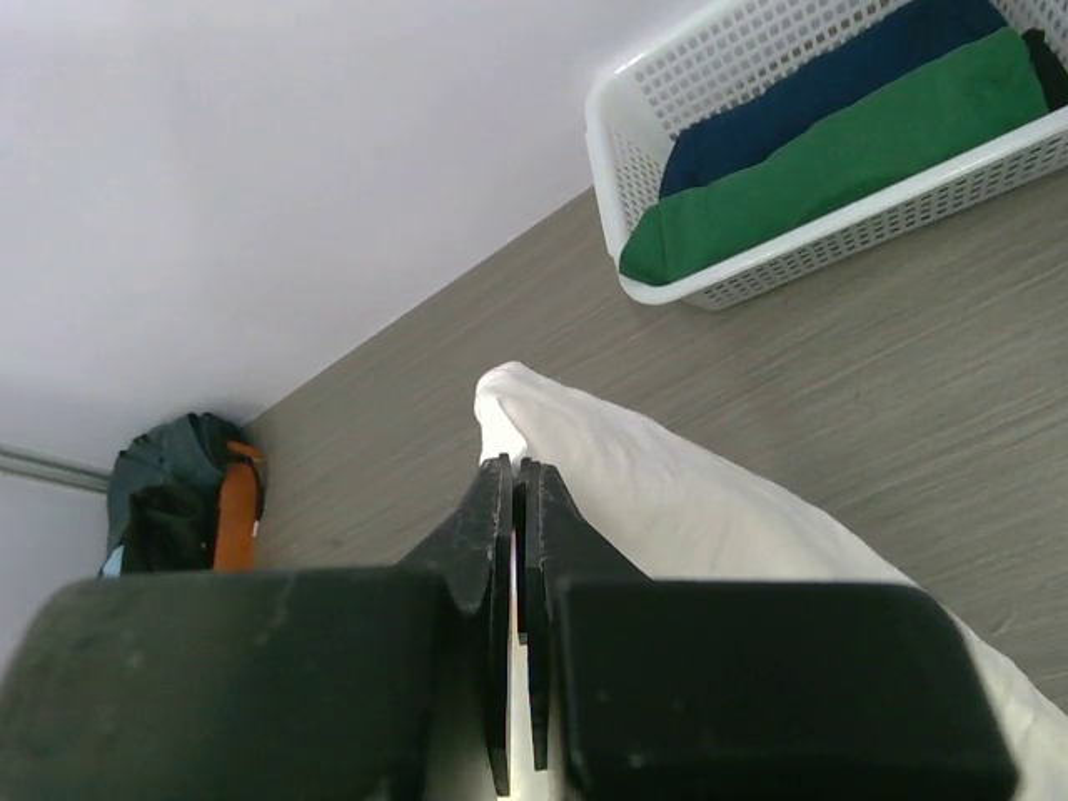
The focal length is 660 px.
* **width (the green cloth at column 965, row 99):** 6 centimetres.
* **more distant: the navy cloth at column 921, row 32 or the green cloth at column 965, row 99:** The navy cloth.
